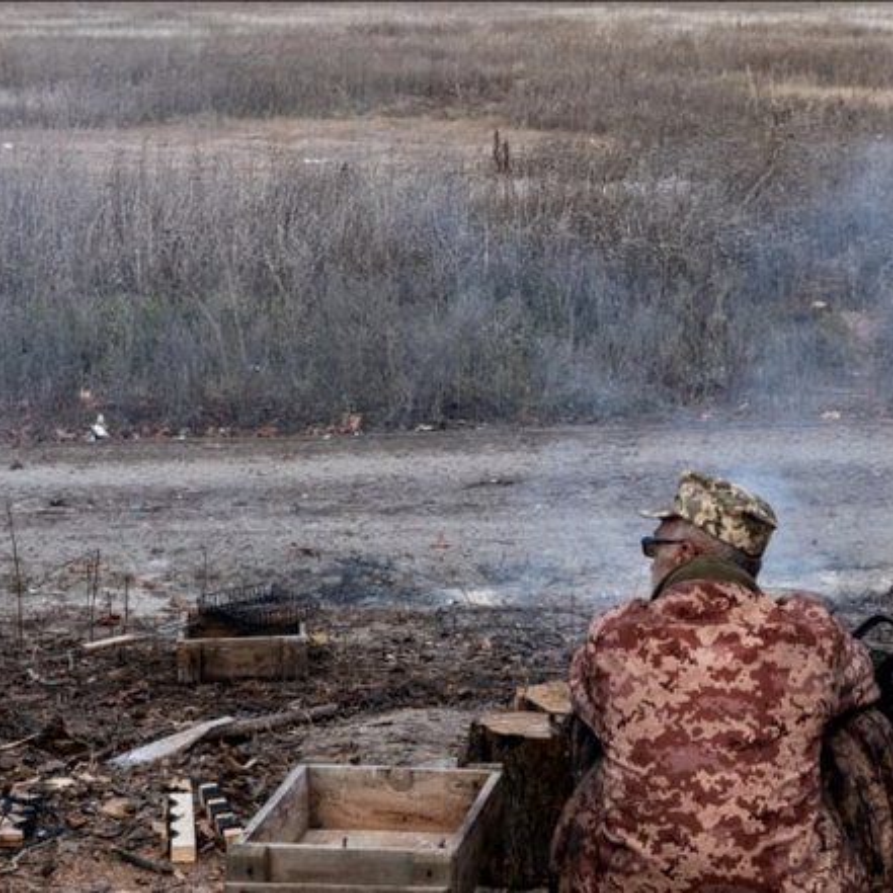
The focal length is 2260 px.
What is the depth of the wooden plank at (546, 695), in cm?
703.1
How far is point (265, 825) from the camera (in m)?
5.863
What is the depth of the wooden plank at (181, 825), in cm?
673.0
